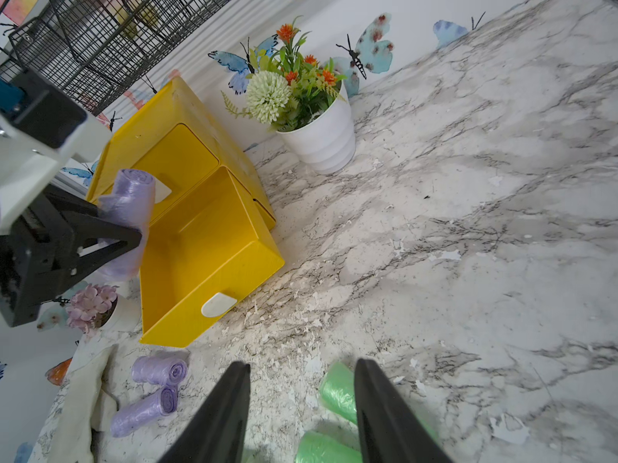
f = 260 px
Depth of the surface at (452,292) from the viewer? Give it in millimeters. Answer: About 295 millimeters.
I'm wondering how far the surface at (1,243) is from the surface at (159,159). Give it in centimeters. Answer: About 19.8 centimeters.
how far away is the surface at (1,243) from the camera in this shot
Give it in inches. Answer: About 5.8 inches.
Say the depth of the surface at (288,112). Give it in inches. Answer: About 15.2 inches.
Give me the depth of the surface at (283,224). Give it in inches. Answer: About 18.5 inches.
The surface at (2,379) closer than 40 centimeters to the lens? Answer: No.
